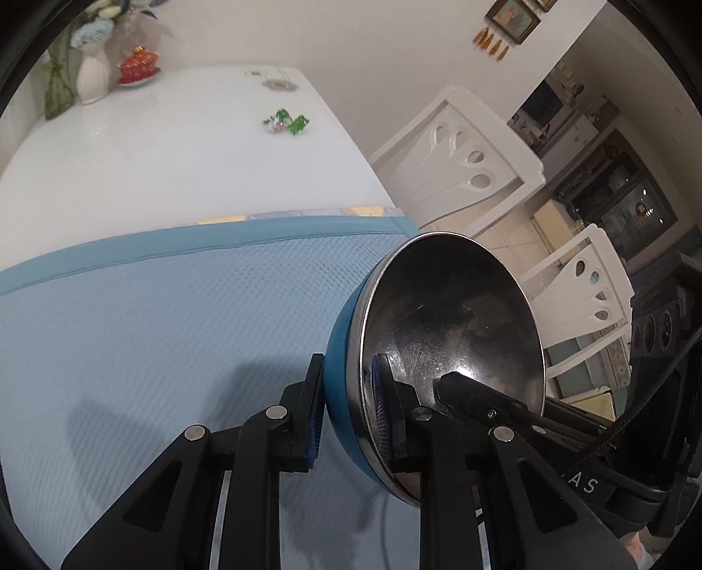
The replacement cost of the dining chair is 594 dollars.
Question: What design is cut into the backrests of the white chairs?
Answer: Petal-like oval cut-outs.

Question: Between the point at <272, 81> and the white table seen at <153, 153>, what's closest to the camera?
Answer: The white table seen at <153, 153>.

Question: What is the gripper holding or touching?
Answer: A metal bowl with a blue exterior.

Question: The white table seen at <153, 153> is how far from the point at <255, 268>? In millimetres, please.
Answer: Approximately 254 mm.

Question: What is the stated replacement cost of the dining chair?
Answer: The stated replacement cost of the dining chair is 594 dollars.

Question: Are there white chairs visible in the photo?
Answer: Yes, there are.

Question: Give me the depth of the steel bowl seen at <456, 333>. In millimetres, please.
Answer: Approximately 149 mm.

